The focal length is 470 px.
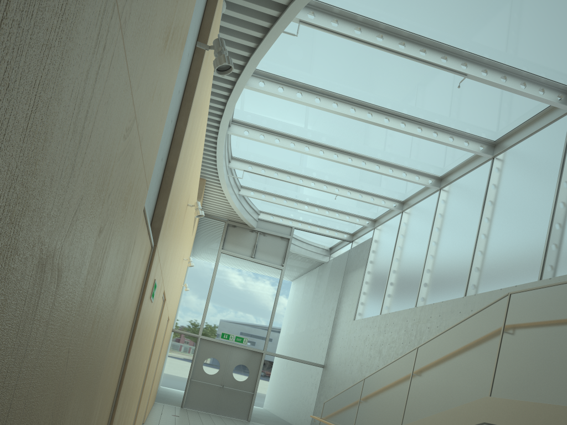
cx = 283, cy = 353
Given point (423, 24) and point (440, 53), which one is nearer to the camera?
point (423, 24)

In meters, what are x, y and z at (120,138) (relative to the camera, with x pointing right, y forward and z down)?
(-0.46, 1.32, -0.61)

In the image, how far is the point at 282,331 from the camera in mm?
14312

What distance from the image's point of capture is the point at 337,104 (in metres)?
7.57

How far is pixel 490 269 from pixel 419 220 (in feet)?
11.1

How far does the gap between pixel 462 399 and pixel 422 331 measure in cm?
451

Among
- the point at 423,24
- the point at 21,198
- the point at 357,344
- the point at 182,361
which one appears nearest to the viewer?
the point at 21,198

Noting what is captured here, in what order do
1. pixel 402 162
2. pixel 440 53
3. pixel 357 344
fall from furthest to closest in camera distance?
pixel 357 344, pixel 402 162, pixel 440 53

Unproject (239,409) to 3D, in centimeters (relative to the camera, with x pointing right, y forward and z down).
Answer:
(-131, 1403, 169)

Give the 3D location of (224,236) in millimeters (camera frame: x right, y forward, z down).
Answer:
(-1744, 13913, -3469)

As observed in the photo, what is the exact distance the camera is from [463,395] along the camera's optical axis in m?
4.78

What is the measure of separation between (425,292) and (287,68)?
4.77 m

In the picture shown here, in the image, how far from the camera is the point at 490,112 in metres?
7.27

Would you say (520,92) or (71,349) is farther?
(520,92)

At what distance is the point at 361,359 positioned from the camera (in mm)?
11735

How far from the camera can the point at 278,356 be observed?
14.2 meters

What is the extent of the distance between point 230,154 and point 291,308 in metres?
5.25

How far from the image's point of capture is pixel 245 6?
17.5 feet

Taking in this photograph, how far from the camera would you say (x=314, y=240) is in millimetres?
14575

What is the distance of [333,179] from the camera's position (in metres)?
10.8

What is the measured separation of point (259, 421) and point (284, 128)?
8.24 metres

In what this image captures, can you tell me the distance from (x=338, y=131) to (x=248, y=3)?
3765 mm

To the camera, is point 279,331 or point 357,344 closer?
point 357,344
